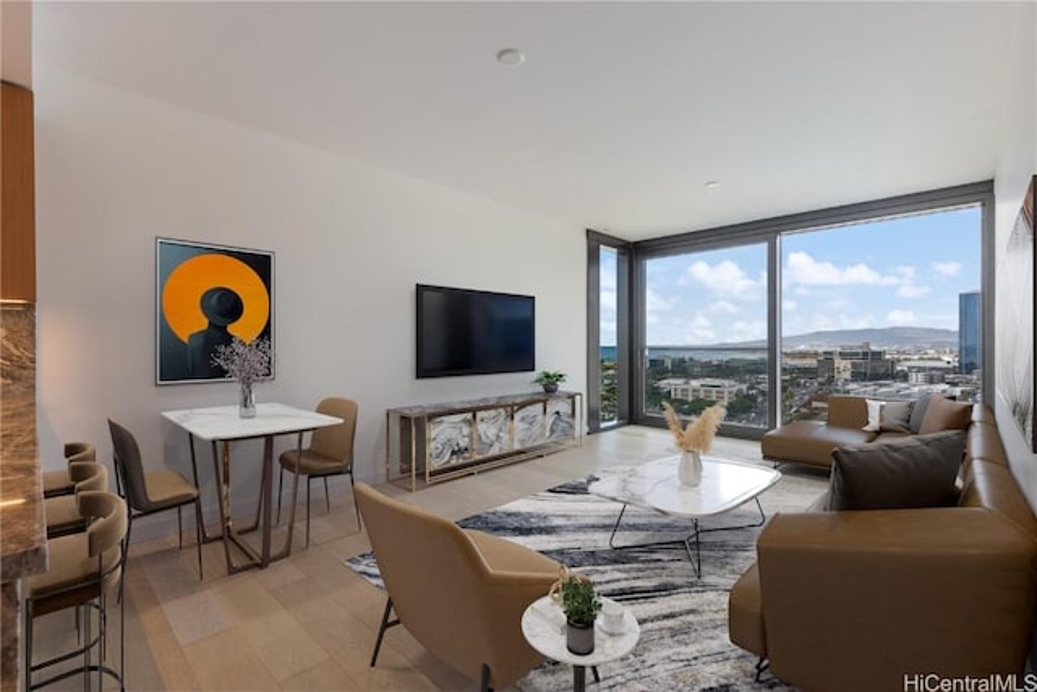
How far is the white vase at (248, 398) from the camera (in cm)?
299.2
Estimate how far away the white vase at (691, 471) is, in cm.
297.7
